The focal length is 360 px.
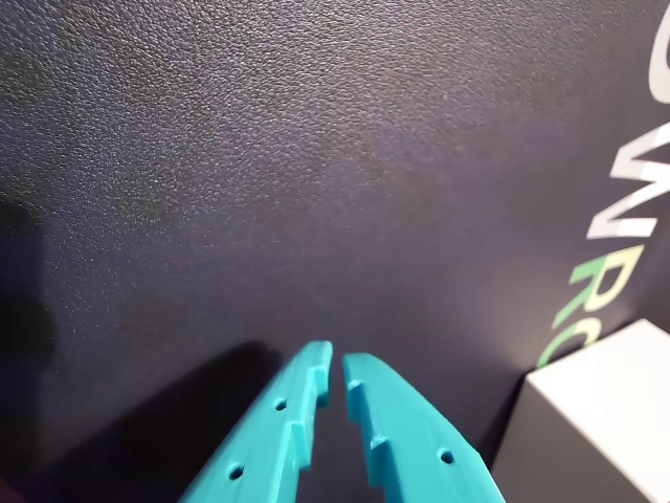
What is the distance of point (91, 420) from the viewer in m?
0.129

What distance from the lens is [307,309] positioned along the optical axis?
0.146 meters

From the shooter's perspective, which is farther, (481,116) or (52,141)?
(481,116)

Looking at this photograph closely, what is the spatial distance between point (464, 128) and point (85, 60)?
0.403 feet

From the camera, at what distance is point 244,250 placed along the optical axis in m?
0.124

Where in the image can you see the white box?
(597,418)

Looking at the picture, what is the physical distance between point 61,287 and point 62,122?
1.81 inches

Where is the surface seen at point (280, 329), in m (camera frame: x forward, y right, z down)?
(0.144, -0.010, 0.022)

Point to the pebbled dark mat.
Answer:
(262, 157)

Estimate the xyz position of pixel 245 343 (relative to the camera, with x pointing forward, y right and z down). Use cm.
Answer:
(14.1, -2.3, 2.6)

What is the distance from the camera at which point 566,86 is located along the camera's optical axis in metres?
0.146

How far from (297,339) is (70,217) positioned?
3.53 inches

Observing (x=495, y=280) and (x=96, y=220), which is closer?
(x=96, y=220)

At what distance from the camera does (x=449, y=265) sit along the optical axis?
0.166m

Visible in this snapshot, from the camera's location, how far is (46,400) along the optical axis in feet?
0.391

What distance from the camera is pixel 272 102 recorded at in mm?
107

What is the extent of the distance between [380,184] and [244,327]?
7.3cm

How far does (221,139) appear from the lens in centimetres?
10.6
